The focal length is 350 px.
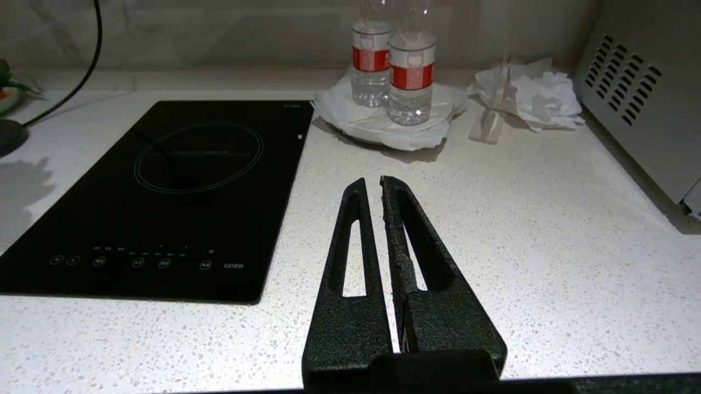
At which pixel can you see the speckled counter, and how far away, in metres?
(547,246), 0.395 metres

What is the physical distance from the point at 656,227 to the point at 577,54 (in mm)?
380

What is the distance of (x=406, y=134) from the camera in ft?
1.657

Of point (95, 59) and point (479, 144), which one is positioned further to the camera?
point (95, 59)

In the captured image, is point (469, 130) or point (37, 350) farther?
point (469, 130)

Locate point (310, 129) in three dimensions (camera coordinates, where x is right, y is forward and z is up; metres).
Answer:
(-0.067, 0.587, 0.113)

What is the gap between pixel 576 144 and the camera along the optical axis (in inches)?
21.32

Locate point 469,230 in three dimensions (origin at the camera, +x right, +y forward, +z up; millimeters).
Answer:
(139, 415, -38)

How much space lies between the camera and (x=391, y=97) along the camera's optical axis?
526mm

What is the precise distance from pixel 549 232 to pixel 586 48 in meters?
0.367

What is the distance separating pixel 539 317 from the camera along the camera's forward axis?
332mm

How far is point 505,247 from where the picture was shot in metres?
0.396

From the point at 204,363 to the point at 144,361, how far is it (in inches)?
2.10

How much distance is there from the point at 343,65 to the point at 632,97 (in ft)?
1.520

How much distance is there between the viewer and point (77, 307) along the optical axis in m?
0.352

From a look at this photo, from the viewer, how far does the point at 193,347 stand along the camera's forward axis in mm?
319

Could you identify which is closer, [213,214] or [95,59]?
[213,214]

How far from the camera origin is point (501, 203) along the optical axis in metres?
0.450
